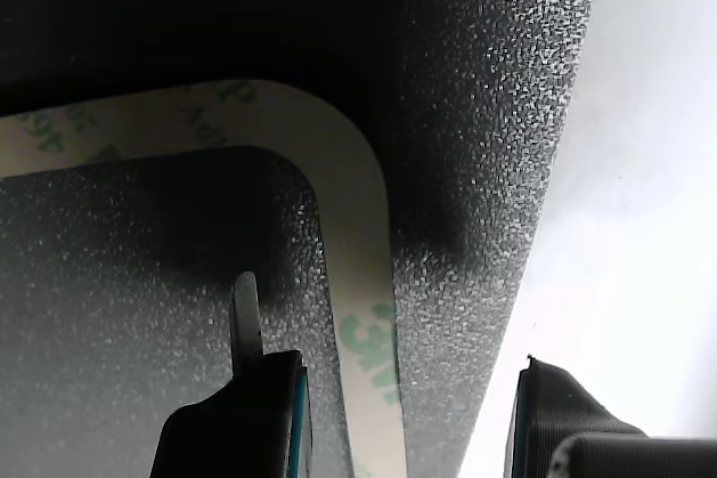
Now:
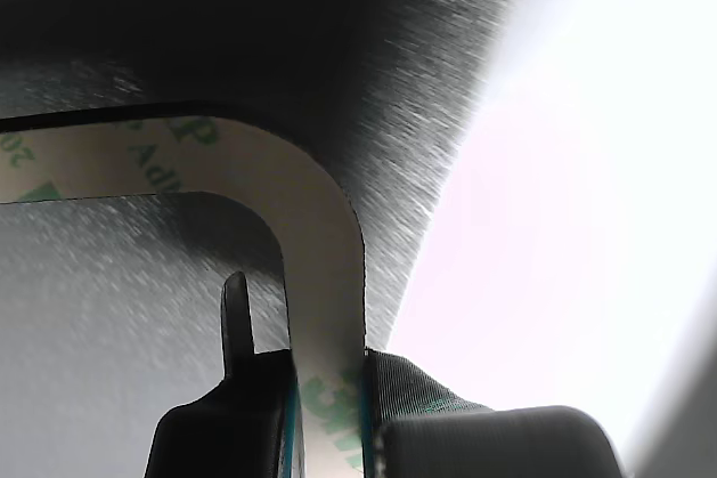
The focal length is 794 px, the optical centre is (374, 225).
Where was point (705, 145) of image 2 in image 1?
out of view
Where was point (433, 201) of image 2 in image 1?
[536, 225]
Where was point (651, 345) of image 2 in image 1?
out of view
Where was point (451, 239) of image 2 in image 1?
[553, 262]
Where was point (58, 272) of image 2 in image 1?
[151, 304]
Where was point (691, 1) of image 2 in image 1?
out of view
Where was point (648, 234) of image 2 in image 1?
out of view
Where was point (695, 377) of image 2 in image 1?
out of view
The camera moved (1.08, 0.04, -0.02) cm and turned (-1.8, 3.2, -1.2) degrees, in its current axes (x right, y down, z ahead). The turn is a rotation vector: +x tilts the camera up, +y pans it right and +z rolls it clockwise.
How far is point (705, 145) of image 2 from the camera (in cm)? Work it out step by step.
Same point in image 1: out of view, so can't triangulate
Depth by eye ≈ 13.9 cm
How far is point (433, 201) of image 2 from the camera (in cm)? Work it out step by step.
Same point in image 1: (536, 225)
Lens distortion: small
Corrected for the turn = (536, 225) rotated by (1.8, -3.2, 1.2) degrees = (491, 203)
Disparity in x = 491 - 433 = 58 px
Pixels from centre = 491 - 374 = 117 px
Depth = (focal length × move right - pixels from centre × move ahead) / disparity = (794 × 1.08 - 117 × (-0.02)) / 58 = (857.52 - (-2.34)) / 58 = 859.86 / 58 = 14.8 cm
